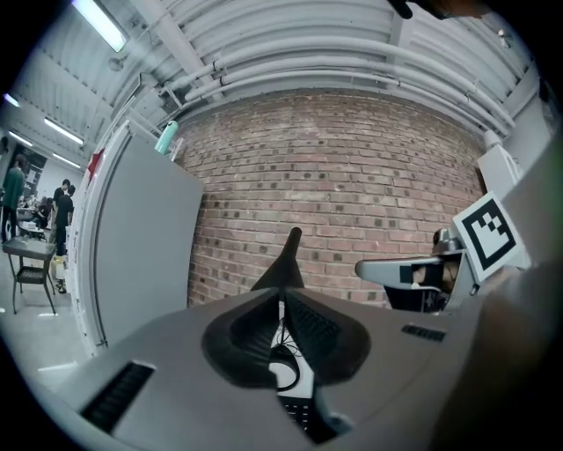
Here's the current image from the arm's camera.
(1) Report the depth value at the point at (293, 132). (in m) A rough figure will do.
Solution: Around 0.76 m.
(2) Estimate depth: the point at (387, 147). (in m) A rough figure will do.
Solution: Around 0.61 m.
(3) Which of these is closer to the viewer: the point at (172, 230) or the point at (358, 170)?
Solution: The point at (172, 230).
(4) I want to know how far the point at (259, 252) is from the camera. (in m) A rough figure will do.
Solution: Around 0.65 m.
(5) From this vantage point, how far off is the point at (169, 210) in m? A rough figure will do.
Solution: Around 0.52 m.
